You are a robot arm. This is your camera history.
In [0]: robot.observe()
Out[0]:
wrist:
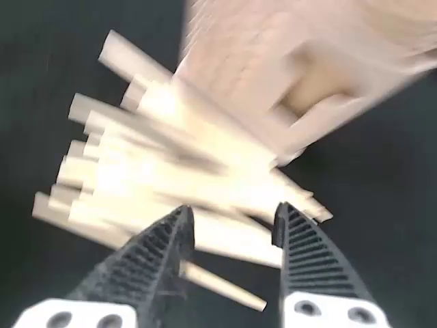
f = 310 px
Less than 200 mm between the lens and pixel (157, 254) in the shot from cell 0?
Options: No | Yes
Yes
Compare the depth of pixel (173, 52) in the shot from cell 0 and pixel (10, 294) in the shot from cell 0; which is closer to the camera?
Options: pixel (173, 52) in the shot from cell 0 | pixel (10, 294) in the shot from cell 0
pixel (10, 294) in the shot from cell 0
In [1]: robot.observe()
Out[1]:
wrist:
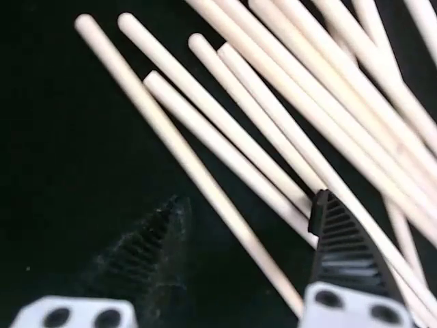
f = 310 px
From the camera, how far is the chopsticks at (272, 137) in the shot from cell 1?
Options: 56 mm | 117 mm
117 mm
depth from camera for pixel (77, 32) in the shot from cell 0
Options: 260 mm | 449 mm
260 mm
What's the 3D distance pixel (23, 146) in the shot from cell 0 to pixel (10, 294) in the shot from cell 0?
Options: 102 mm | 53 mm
102 mm
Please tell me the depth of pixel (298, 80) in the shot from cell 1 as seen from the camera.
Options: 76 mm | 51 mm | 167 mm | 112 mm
112 mm
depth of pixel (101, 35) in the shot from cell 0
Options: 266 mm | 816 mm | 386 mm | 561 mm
266 mm
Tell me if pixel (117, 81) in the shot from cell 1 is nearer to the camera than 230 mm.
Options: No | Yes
Yes
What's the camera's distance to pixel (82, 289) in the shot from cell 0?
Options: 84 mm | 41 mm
84 mm
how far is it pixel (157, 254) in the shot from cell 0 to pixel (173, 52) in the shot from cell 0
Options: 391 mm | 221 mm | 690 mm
221 mm
